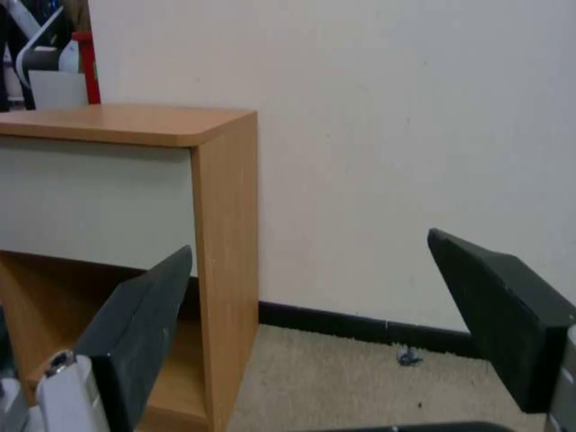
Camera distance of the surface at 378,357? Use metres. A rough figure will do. 0.79
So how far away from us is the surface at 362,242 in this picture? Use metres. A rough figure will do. 0.79
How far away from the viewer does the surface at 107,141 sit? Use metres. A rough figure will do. 0.41
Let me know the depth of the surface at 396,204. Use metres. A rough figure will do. 0.75
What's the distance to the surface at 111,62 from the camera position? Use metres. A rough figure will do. 0.75
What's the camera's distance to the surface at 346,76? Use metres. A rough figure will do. 0.68
